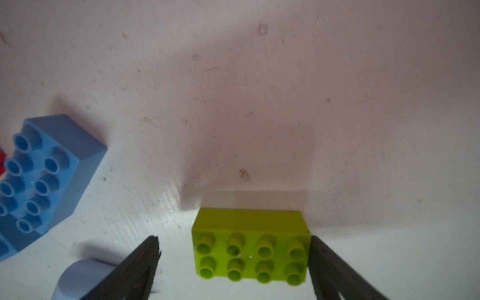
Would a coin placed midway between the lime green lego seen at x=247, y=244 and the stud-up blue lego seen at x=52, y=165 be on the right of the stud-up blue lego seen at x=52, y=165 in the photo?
yes

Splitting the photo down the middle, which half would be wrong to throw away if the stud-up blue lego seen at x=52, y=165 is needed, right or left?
left

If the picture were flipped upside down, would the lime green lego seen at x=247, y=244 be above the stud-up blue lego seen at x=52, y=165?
yes

